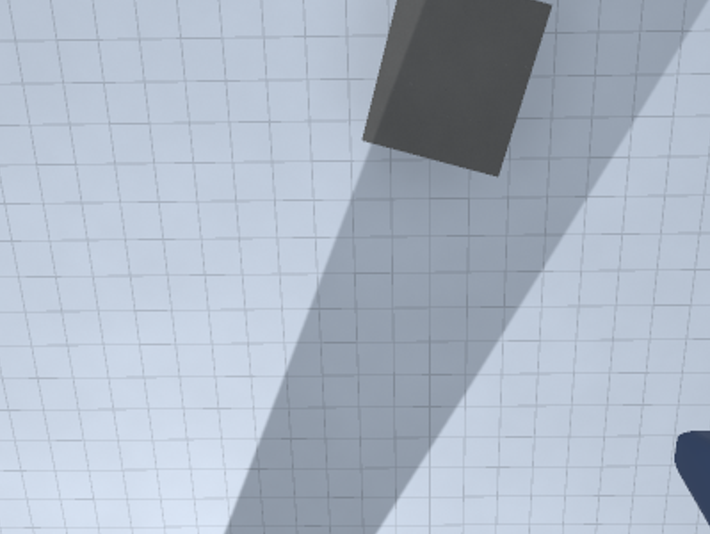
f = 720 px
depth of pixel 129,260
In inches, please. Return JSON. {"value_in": 13.6}
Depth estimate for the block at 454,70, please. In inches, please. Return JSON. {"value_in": 10.5}
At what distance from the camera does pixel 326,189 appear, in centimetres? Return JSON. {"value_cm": 32.9}
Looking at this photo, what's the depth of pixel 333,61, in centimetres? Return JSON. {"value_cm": 31.2}
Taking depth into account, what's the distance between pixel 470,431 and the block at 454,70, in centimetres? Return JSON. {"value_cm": 18.4}
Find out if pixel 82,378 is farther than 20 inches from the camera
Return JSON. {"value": false}
